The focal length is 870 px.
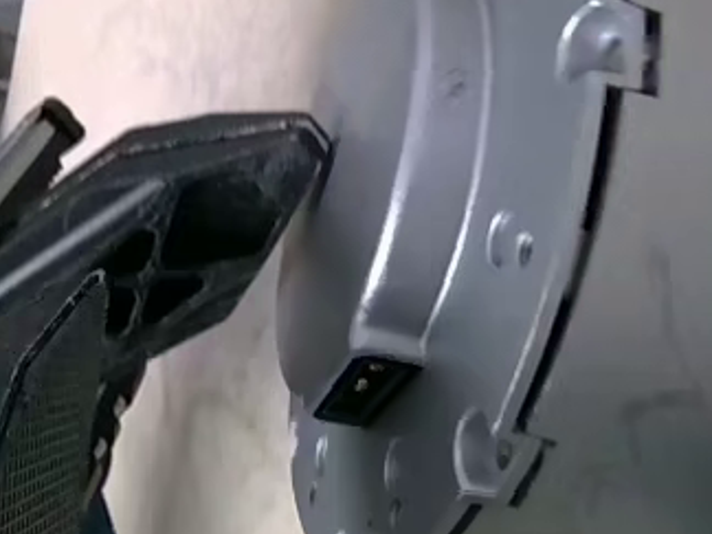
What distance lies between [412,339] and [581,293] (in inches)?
0.78

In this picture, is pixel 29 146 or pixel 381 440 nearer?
pixel 381 440

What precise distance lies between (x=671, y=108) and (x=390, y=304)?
0.030 meters

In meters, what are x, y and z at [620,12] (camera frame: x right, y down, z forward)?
(0.020, -0.019, 0.066)

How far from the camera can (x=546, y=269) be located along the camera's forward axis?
67mm

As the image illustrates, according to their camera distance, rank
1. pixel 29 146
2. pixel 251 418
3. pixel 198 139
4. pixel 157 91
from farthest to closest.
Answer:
pixel 157 91, pixel 251 418, pixel 29 146, pixel 198 139

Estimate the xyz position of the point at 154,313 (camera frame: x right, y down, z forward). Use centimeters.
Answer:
(-3.1, 0.7, 13.2)

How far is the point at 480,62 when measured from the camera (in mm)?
81

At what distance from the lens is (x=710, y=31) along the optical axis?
71mm

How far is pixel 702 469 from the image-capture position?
0.075 m

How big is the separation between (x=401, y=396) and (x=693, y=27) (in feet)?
0.139

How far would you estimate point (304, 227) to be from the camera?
111 mm

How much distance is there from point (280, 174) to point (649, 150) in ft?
0.190

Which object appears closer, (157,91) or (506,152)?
(506,152)

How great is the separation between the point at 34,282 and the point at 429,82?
78 millimetres

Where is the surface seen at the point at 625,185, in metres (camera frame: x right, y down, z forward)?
(0.020, -0.006, 0.067)

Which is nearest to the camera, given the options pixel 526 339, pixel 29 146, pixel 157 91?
pixel 526 339

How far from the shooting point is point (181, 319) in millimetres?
135

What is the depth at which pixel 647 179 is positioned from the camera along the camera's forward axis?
6.7 cm

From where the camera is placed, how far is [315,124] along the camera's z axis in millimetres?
113

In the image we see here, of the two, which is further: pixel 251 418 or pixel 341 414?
pixel 251 418

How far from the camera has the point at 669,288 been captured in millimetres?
68
